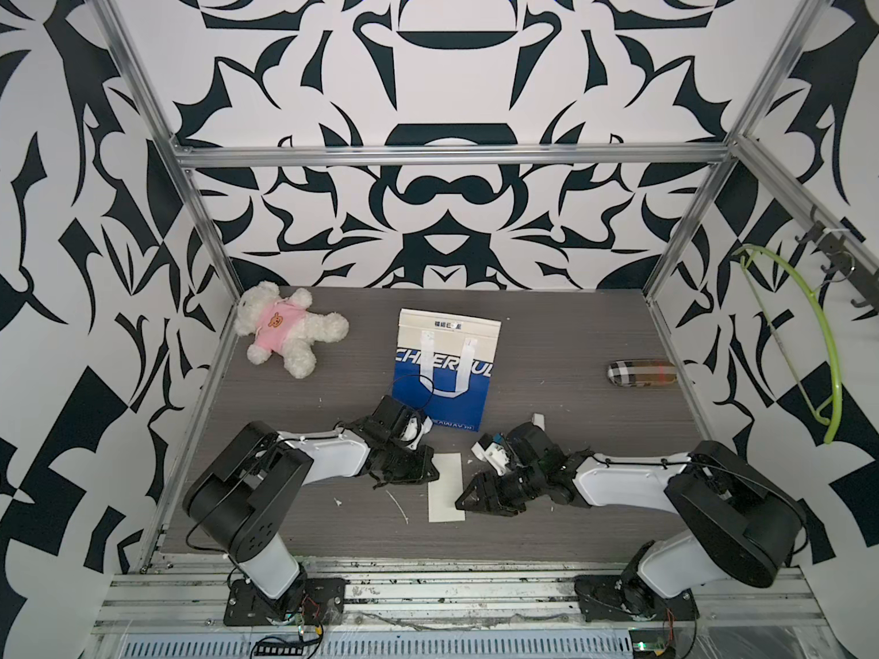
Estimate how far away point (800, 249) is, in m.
0.78
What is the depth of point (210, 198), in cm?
102.0
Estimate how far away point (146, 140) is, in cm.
88.1
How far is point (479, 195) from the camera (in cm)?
104.3
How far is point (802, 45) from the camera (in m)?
0.77
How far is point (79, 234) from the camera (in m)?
0.71
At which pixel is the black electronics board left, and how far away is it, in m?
(267, 648), 0.736 m
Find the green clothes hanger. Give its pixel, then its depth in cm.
(818, 413), 71.2 cm
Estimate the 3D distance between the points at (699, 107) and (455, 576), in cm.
103.4
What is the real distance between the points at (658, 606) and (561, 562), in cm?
18.1
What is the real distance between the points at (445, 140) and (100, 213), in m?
0.67
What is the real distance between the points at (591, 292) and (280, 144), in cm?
91.8
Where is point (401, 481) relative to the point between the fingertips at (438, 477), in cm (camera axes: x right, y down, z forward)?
-7.1, -1.4, -6.7
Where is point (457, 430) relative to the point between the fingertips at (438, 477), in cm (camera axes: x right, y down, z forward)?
4.3, -8.7, 4.1
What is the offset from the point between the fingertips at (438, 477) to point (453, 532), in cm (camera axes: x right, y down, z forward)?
2.8, 8.6, -5.9
